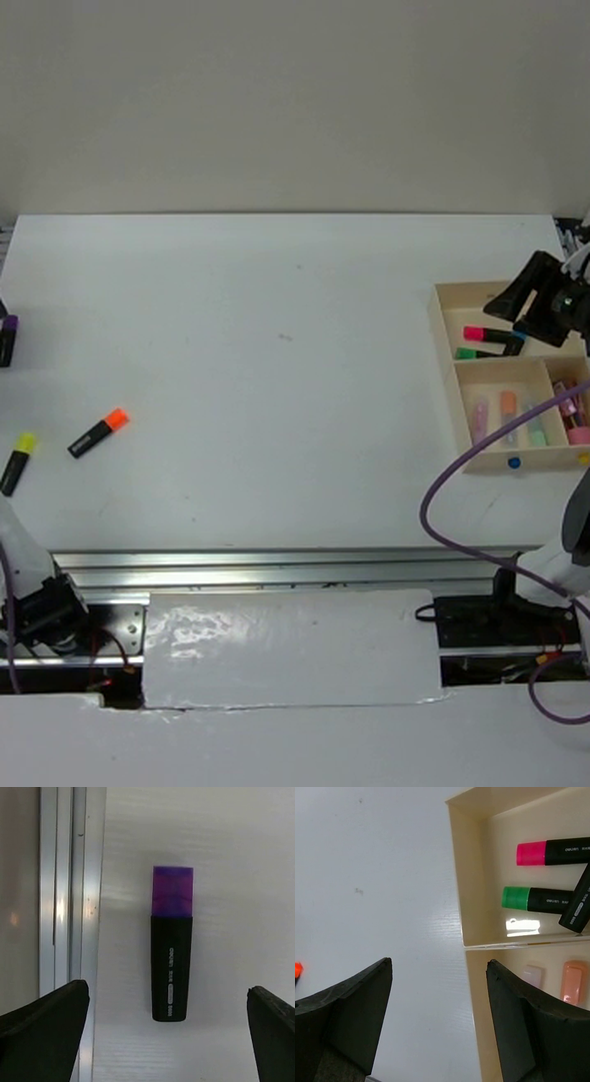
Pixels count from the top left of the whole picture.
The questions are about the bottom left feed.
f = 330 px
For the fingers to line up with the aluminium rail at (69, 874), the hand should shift 3 inches to the left.
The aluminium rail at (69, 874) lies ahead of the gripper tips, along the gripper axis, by 4 inches.
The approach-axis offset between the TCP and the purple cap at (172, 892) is 3 inches.
